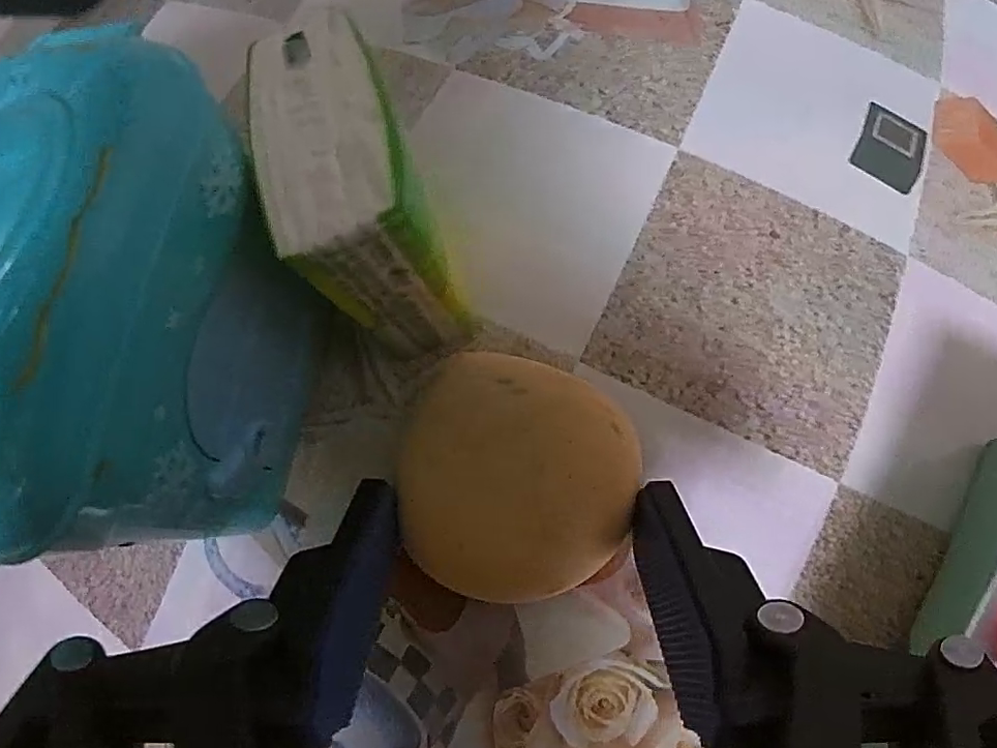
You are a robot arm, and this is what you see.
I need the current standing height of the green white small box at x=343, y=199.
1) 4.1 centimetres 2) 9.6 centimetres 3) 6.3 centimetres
3
